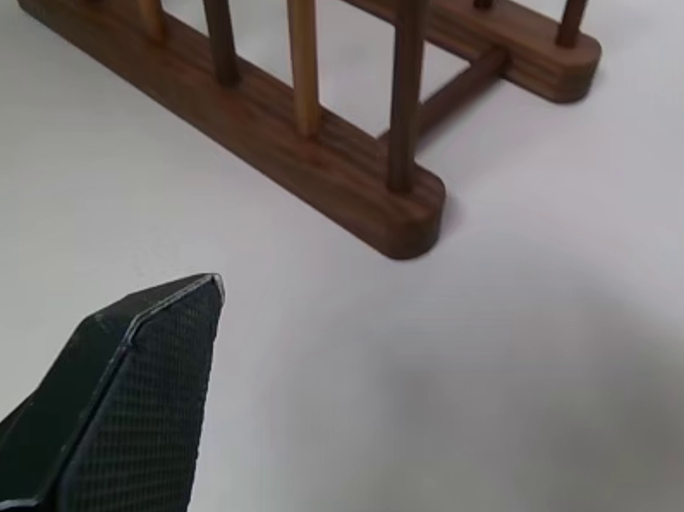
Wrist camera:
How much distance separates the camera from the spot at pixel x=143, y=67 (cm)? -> The spot at pixel x=143, y=67 sits 24.6 cm from the camera.
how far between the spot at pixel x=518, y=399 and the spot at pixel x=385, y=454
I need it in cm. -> The Euclidean distance from the spot at pixel x=518, y=399 to the spot at pixel x=385, y=454 measures 3.6 cm.
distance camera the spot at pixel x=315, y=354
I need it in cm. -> The distance from the camera to the spot at pixel x=315, y=354 is 18.2 cm.
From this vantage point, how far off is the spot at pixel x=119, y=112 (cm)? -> The spot at pixel x=119, y=112 sits 25.7 cm from the camera.
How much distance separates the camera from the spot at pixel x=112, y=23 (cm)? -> In this image, the depth of the spot at pixel x=112, y=23 is roughly 25.1 cm.
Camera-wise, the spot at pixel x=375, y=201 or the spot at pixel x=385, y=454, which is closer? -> Depth-wise, of the spot at pixel x=375, y=201 and the spot at pixel x=385, y=454, the nearer is the spot at pixel x=385, y=454.
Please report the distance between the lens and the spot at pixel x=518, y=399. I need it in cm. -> The spot at pixel x=518, y=399 lies at roughly 16.8 cm from the camera.
